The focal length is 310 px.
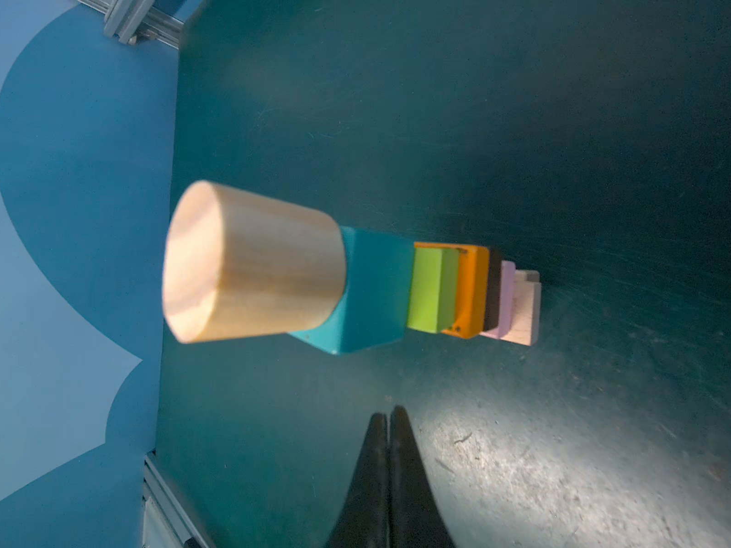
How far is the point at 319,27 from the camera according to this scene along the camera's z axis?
281 millimetres

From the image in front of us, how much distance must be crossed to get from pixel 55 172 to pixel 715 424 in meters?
0.721

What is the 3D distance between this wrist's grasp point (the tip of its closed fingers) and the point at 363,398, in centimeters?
15.8

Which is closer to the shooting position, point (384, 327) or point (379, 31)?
point (384, 327)

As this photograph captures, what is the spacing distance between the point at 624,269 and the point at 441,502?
171mm

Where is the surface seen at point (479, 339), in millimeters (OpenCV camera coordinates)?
(70, 36, 186)

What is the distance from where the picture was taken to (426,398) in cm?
21.1

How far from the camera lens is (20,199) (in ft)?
1.490

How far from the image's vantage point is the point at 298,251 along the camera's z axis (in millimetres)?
67

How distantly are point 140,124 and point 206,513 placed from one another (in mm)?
560

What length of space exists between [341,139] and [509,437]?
0.781 ft

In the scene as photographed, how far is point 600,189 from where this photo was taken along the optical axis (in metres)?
0.143

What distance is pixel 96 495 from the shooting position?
56.8 cm

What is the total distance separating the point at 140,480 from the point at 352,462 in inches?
22.36

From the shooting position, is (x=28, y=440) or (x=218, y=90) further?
(x=28, y=440)

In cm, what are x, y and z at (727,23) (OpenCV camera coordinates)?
(15.0, -9.6, 11.2)

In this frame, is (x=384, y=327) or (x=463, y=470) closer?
(x=384, y=327)

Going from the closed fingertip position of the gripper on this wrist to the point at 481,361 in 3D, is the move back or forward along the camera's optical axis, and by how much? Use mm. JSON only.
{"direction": "forward", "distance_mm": 88}

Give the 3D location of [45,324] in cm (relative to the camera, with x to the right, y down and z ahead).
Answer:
(-47.9, 6.9, 49.2)

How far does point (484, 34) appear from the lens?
17.8cm

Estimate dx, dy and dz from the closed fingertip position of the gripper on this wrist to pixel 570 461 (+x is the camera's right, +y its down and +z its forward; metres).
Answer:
(0.100, 0.044, 0.059)

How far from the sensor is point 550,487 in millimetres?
163

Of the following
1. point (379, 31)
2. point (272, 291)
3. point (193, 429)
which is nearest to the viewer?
point (272, 291)

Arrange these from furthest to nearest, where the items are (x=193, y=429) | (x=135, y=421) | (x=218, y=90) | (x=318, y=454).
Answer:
(x=135, y=421), (x=193, y=429), (x=218, y=90), (x=318, y=454)

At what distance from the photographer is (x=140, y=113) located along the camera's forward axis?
1.684ft

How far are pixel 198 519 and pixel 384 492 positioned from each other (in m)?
0.525

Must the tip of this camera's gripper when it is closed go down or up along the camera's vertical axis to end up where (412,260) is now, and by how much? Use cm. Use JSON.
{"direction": "up", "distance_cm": 4.8}
